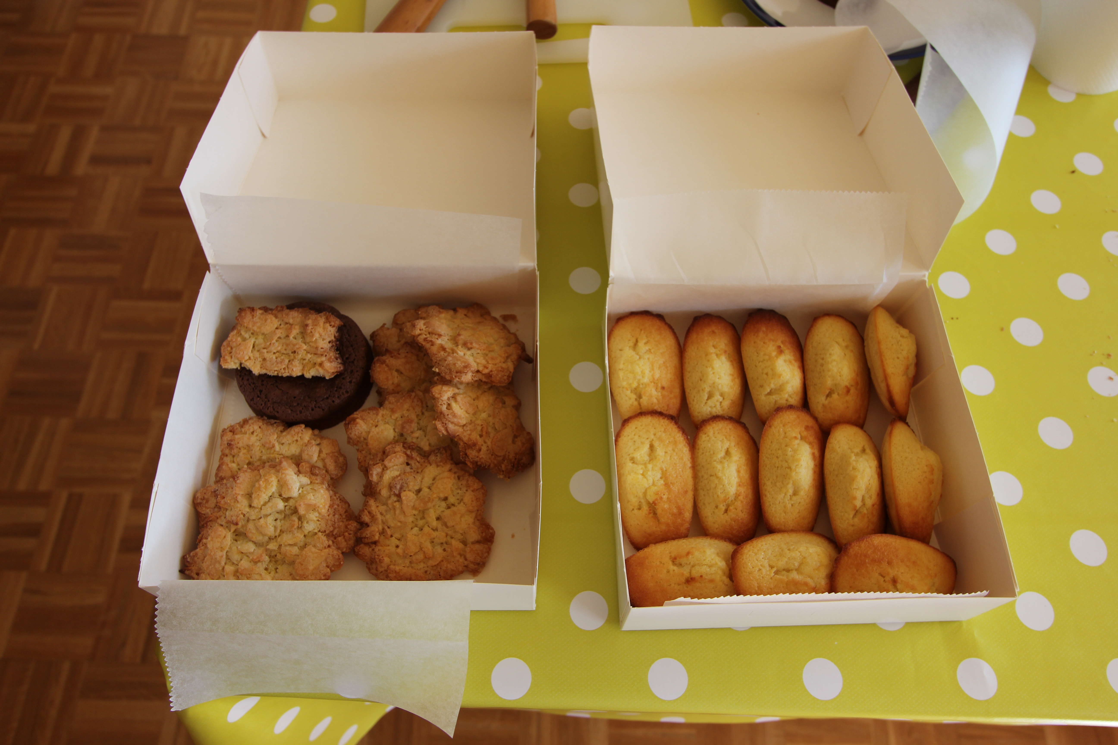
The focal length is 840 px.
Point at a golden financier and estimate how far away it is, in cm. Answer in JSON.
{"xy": [654, 478], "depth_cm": 43.9}
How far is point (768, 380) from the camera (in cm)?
46.9
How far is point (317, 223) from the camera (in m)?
0.462
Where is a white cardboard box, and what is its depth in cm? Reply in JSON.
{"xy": [795, 246], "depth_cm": 46.0}
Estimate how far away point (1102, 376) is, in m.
0.480
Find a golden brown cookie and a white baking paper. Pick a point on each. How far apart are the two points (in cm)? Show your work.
Golden brown cookie: at (271, 525), depth ≈ 44.2 cm
White baking paper: at (319, 642), depth ≈ 37.4 cm
Offset across the image ≈ 6.0 cm
Depth offset = 44.2 - 37.4 = 6.8 cm
Total distance = √(offset across the image² + depth offset²) = √(6.0² + 6.8²) = 9.1 cm
